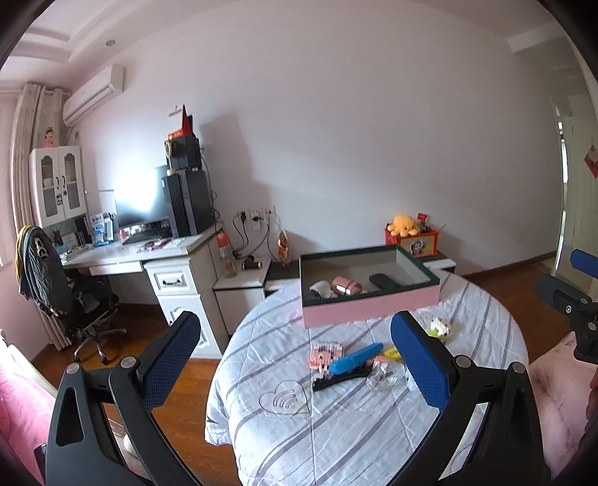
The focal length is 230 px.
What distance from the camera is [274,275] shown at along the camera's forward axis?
54.04 inches

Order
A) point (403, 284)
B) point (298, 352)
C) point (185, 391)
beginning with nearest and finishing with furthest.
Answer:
1. point (298, 352)
2. point (403, 284)
3. point (185, 391)

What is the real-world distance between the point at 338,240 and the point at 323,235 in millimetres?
113

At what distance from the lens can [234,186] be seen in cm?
143.6

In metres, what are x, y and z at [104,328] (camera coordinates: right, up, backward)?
(-1.632, -0.716, -1.398)

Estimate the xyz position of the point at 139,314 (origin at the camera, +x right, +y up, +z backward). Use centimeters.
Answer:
(-140.1, -62.6, -170.2)

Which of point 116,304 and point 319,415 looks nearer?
point 319,415

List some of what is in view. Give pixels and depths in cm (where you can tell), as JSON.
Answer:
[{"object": "round table", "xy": [354, 430], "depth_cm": 19.4}, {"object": "white desk", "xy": [127, 258], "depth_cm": 102.4}, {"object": "black chair", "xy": [63, 295]}, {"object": "pink case", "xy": [345, 286], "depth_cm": 44.7}, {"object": "pink box", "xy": [370, 305], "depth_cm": 39.3}]

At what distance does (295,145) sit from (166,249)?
38.16 inches

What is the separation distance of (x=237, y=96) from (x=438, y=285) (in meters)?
1.532

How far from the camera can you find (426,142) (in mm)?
1296

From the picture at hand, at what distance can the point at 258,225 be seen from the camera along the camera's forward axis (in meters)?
1.493

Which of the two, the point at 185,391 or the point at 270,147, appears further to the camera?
the point at 270,147

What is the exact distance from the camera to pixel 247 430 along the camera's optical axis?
213mm

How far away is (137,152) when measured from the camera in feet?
4.495

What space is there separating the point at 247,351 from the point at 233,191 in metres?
1.257

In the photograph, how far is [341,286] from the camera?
1.482 ft

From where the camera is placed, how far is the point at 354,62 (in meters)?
1.163
